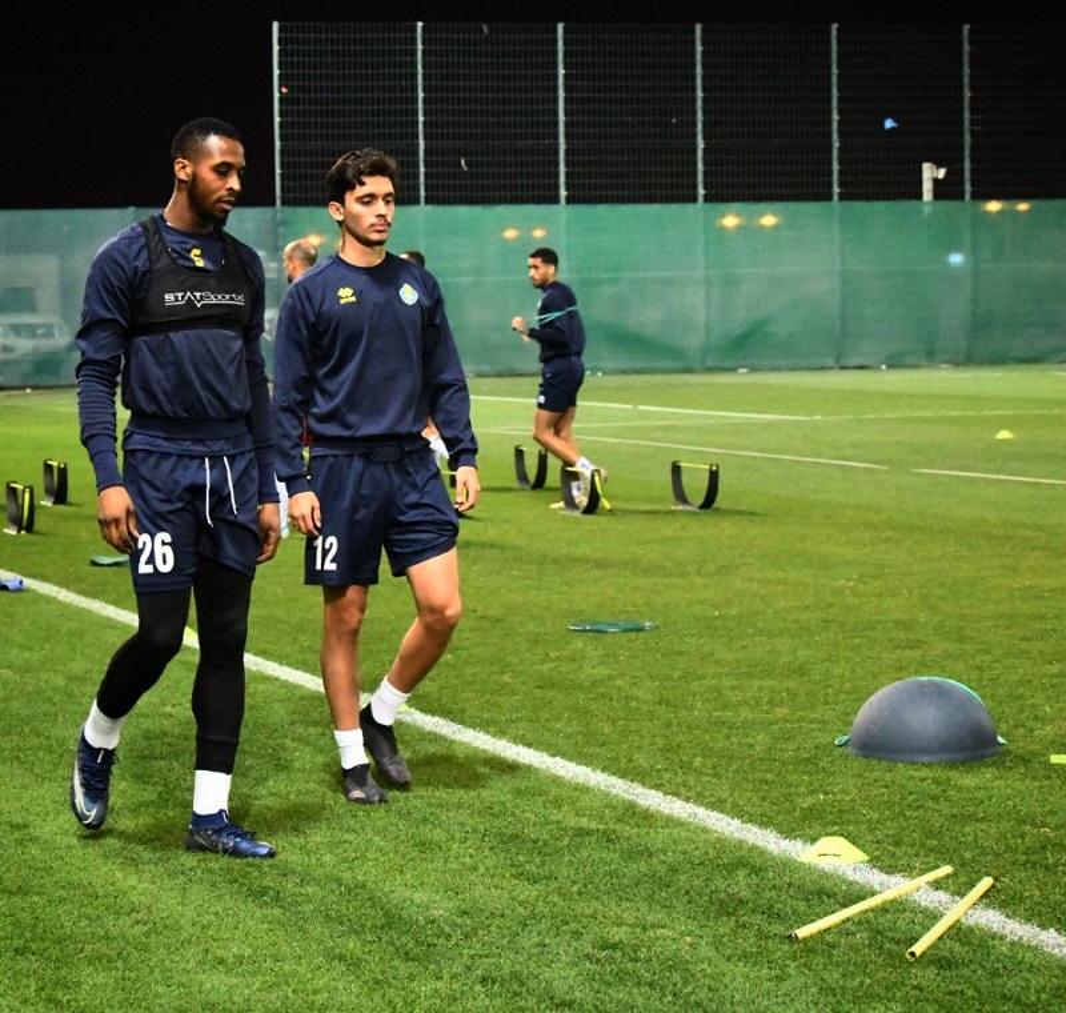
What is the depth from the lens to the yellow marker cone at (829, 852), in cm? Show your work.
Opposite edges: (798, 857), (868, 856)
Actual size across the view ≈ 19.9 cm
Size in the image = sqrt((868 - 798)^2 + (857 - 856)^2) = 70 px
Focal length ≈ 2190 px
Depth = focal length * actual size / size in the image = 2190 * 19.9 / 70 = 622.6 cm
